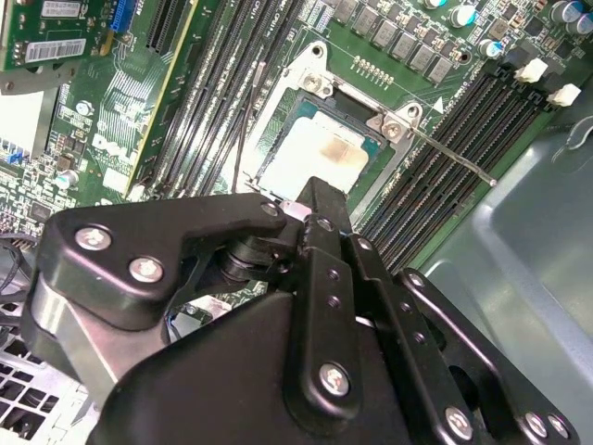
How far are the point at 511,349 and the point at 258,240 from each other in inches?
4.60

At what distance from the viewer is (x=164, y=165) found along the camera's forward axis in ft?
0.66

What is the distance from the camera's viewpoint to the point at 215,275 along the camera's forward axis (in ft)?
0.36

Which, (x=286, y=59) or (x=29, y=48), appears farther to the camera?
(x=286, y=59)

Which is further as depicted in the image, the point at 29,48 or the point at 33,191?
the point at 33,191

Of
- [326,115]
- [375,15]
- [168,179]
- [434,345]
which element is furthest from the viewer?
[168,179]

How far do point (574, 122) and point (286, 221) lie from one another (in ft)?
0.50

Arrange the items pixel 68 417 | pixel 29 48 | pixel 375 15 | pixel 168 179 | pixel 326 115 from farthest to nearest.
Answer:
pixel 68 417
pixel 168 179
pixel 326 115
pixel 375 15
pixel 29 48

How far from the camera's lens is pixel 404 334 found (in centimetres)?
8.6

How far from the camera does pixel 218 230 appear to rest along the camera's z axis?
0.311 ft

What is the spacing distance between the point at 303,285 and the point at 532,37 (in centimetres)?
16.7

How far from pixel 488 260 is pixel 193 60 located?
174mm

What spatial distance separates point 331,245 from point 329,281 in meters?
0.03

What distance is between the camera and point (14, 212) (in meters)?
0.23

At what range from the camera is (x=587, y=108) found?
6.71 inches

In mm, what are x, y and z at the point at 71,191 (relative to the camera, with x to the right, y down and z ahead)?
(-133, -17, 217)

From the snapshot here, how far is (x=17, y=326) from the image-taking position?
0.26m

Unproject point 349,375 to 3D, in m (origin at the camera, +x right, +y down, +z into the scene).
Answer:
(0.010, 0.028, 0.067)

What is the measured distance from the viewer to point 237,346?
0.07 m

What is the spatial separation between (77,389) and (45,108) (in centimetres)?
18.2

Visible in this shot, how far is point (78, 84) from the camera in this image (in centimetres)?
18.8

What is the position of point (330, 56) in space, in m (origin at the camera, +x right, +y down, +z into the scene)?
(0.017, -0.079, 0.176)

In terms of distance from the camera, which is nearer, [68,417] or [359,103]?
[359,103]
